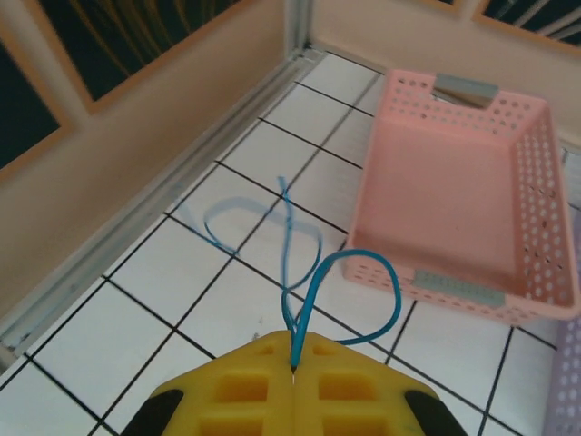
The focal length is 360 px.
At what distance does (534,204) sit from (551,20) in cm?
24.3

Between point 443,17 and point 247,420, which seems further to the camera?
point 443,17

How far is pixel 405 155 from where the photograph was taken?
495 millimetres

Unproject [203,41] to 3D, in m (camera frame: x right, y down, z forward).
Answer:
(-0.113, -0.237, 0.474)

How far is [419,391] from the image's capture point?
0.06 meters

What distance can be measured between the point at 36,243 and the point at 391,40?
0.58 meters

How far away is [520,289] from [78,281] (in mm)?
489

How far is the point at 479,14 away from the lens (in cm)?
48.9

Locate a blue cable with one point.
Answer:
[312,277]

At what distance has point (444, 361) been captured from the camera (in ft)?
1.18

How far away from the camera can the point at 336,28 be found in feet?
2.05

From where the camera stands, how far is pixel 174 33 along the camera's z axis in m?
0.43

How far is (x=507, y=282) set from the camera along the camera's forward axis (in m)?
0.40

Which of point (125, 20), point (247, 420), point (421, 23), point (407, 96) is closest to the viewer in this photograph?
point (247, 420)

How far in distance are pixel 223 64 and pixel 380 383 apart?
1.773ft

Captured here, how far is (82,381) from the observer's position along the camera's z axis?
342 mm

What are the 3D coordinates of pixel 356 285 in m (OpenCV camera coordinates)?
(0.075, 0.073, 0.400)

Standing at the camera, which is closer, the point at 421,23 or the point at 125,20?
the point at 125,20
